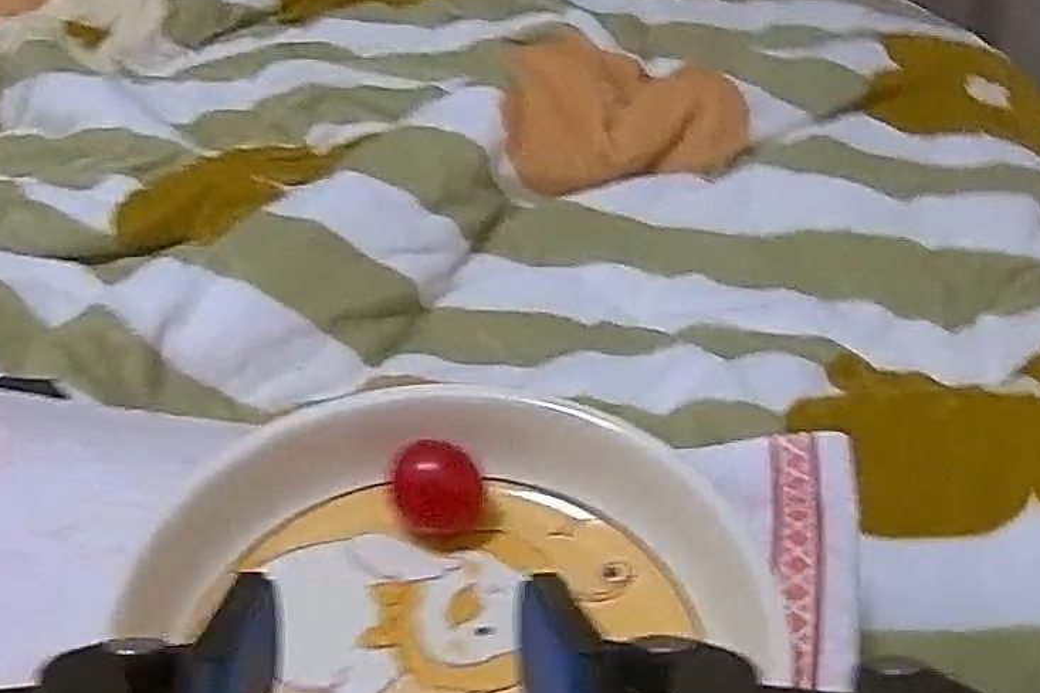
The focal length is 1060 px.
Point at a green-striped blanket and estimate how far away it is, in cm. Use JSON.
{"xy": [260, 155], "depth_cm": 88.1}
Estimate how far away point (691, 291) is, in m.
0.740
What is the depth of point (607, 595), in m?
0.329
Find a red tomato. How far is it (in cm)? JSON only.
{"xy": [433, 482], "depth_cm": 34.2}
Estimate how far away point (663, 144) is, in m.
0.860
